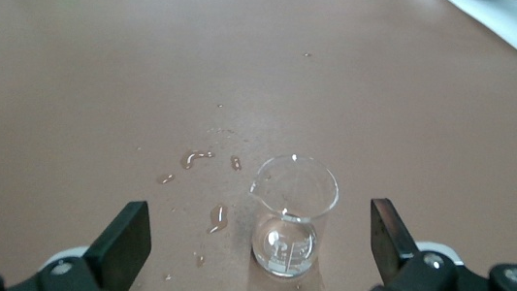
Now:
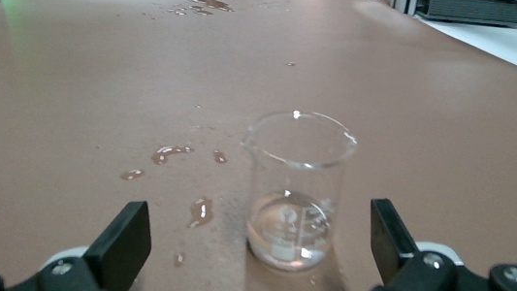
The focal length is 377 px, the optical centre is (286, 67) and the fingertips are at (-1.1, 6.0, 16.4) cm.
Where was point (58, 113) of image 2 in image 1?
[102, 110]
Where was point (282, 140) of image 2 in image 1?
[281, 181]
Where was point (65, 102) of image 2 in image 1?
[107, 97]
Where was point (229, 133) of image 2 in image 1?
[245, 137]
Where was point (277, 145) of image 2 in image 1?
[276, 186]
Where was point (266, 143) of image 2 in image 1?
[267, 184]
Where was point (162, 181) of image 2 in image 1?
[189, 187]
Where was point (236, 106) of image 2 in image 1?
[253, 106]
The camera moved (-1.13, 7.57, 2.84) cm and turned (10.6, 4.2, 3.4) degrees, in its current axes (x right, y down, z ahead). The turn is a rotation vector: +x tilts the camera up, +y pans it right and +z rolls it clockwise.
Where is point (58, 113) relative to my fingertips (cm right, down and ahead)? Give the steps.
Match in image 1: (102, 110)
Lens distortion: small
Corrected for the turn = (102, 110) rotated by (-10.6, -4.2, -3.4) degrees = (63, 199)
Disparity in y = 199 − 113 = 86 px
Pixels from centre = 199 − 67 = 132 px
Depth = (focal length × move down − pixels from centre × move ahead) ÷ disparity = (377 × 7.57 − 132 × 2.84) ÷ 86 = (2853.89 − 374.88) ÷ 86 = 2479.01 ÷ 86 = 28.8 cm
Right of the camera ≈ -17.6 cm
Down from the camera ≈ 3.6 cm
Offset = (right, down, depth) − fingertips = (-17.6, 3.6, 28.8) − (-1.1, 6.0, 16.4) = (-16.5, -2.4, 12.4) cm
Would closing now pinch that exact spot? no
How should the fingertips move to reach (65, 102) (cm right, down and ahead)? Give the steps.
Match in image 1: (107, 97)
Lens distortion: small
Corrected for the turn = (107, 97) rotated by (-10.6, -4.2, -3.4) degrees = (69, 184)
Disparity in y = 184 − 102 = 82 px
Pixels from centre = 184 − 67 = 117 px
Depth = (focal length × move down − pixels from centre × move ahead) ÷ disparity = (377 × 7.57 − 117 × 2.84) ÷ 82 = (2853.89 − 332.28) ÷ 82 = 2521.61 ÷ 82 = 30.8 cm
Right of the camera ≈ -18.3 cm
Down from the camera ≈ 2.9 cm
Offset = (right, down, depth) − fingertips = (-18.3, 2.9, 30.8) − (-1.1, 6.0, 16.4) = (-17.2, -3.1, 14.4) cm
Would closing now pinch that exact spot? no
